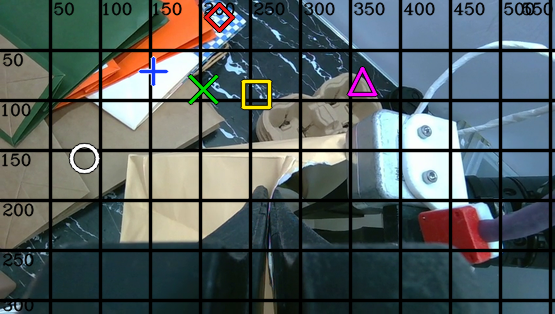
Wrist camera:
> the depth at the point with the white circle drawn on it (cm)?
36.3 cm.
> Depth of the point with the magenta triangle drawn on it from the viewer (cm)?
48.2 cm.
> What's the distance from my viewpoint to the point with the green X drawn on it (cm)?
47.9 cm.
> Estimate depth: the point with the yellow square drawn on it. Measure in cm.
50.7 cm.
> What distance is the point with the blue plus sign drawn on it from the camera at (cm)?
40.5 cm.
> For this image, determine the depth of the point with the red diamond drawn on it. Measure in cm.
48.0 cm.
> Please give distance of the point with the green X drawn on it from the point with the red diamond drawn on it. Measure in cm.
12.7 cm.
